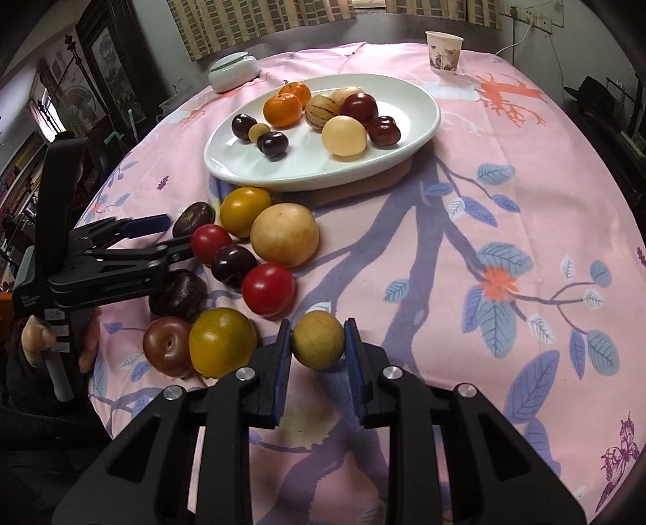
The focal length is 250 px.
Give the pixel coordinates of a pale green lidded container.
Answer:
(233, 72)

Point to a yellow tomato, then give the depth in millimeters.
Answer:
(245, 210), 169 millimeters

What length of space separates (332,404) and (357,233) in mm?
112

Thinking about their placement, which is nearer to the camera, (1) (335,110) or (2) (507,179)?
(2) (507,179)

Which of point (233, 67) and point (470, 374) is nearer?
point (470, 374)

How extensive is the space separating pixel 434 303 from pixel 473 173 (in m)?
0.130

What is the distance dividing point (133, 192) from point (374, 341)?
16.18 inches

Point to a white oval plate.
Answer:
(306, 172)

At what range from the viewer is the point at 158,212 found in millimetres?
251

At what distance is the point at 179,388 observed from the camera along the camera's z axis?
0.210 ft

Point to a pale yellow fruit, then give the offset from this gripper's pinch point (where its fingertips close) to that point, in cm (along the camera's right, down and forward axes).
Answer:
[284, 234], offset (-2.2, -5.5, 1.9)

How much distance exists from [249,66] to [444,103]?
49.4 centimetres

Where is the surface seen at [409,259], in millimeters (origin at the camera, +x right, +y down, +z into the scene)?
(57, -3, 151)

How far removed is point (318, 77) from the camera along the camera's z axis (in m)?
0.289

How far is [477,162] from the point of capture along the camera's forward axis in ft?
0.589

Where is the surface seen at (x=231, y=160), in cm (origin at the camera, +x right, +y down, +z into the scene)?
(-9.7, -11.4, 24.4)

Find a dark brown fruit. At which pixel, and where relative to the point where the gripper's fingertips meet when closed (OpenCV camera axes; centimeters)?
(194, 218), offset (-10.9, -7.6, 6.3)

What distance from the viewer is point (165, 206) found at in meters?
0.253

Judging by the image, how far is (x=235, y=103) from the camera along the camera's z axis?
386 mm

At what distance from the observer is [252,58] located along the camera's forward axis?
1.509 ft

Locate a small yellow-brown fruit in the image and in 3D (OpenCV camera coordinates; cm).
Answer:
(318, 340), at (0.0, 3.3, 10.5)

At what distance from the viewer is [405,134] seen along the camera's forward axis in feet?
0.684

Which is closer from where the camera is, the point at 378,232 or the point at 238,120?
the point at 378,232
